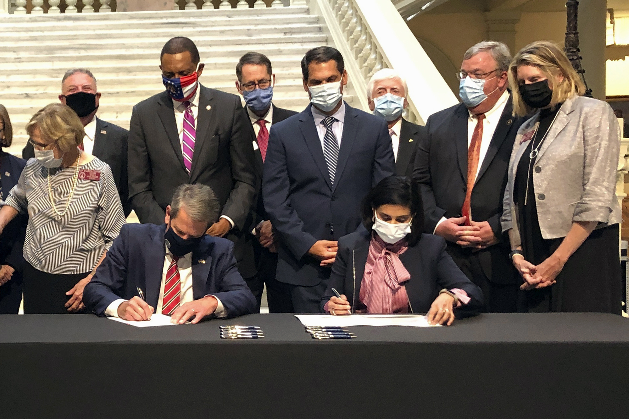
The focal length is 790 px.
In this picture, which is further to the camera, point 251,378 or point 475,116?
point 475,116

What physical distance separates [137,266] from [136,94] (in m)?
4.64

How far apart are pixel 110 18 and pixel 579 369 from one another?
328 inches

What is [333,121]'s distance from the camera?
12.6ft

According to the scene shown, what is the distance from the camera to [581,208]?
10.7 ft

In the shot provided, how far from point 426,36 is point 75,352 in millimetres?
13807

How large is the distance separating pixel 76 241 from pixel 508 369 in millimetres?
2172

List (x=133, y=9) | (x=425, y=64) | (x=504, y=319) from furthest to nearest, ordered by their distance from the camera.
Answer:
1. (x=133, y=9)
2. (x=425, y=64)
3. (x=504, y=319)

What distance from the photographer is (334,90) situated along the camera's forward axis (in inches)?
148

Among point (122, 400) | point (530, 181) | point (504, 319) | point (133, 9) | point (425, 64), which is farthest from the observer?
point (133, 9)

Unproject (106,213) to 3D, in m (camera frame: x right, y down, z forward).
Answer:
(-0.99, 0.02, 3.79)

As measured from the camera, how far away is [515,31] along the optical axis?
1518 centimetres

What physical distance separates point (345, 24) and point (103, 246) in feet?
15.3

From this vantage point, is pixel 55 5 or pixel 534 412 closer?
pixel 534 412

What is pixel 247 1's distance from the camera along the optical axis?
12594mm

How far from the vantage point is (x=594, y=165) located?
3.27 metres

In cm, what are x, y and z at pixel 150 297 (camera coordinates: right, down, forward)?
(-66, 35, 320)

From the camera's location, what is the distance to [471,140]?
3.81m

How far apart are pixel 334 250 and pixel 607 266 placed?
1.18 meters

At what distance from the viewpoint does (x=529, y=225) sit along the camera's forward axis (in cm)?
342

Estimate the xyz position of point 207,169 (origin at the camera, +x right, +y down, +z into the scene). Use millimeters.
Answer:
(-535, -200, 3971)

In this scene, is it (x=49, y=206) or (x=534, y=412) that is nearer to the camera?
(x=534, y=412)

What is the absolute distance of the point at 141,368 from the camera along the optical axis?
241cm
